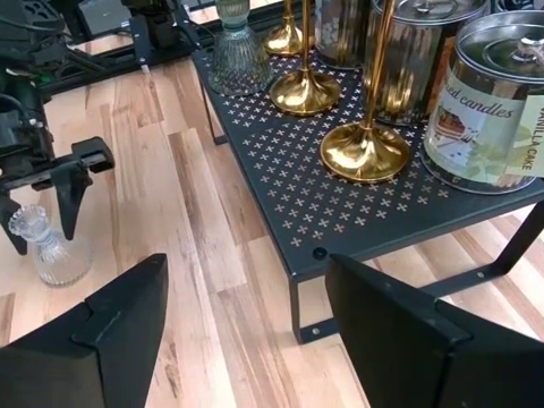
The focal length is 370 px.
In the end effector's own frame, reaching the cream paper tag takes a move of 0.17 m to the right, 0.01 m up and 0.11 m forward.
